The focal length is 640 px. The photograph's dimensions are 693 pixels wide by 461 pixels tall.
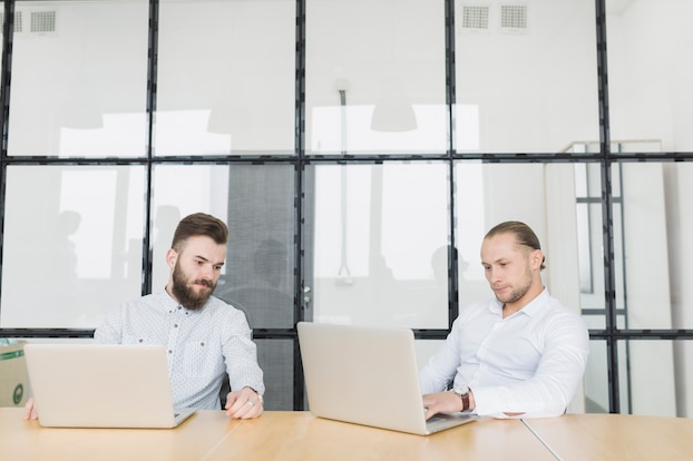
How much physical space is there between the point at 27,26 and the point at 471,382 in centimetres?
284

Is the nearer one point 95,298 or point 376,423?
point 376,423

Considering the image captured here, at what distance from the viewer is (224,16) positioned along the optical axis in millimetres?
3251

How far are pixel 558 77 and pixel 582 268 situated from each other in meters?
0.94

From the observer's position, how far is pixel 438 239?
3113 mm

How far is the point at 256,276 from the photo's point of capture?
316cm

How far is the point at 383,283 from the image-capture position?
10.2 feet

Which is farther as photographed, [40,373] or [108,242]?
[108,242]

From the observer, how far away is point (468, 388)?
5.92ft

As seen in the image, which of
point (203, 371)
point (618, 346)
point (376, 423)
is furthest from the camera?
point (618, 346)

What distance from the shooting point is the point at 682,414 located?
2989 millimetres

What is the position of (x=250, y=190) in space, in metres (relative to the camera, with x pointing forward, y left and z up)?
(3.19, 0.48, 0.20)

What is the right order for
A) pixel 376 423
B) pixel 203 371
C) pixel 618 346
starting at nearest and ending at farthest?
1. pixel 376 423
2. pixel 203 371
3. pixel 618 346

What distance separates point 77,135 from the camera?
10.7 feet

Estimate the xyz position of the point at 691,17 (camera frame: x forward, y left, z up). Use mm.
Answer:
(3116, -1675, 1036)

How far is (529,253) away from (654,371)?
1.06 m

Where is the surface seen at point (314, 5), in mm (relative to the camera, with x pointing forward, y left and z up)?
(3233, 160, 1137)

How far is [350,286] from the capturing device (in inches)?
123

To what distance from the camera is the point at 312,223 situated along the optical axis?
10.4 ft

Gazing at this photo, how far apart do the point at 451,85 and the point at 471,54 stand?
19cm

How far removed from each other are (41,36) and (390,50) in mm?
1803

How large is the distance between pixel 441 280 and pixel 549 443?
5.25 feet

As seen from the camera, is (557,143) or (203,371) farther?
(557,143)
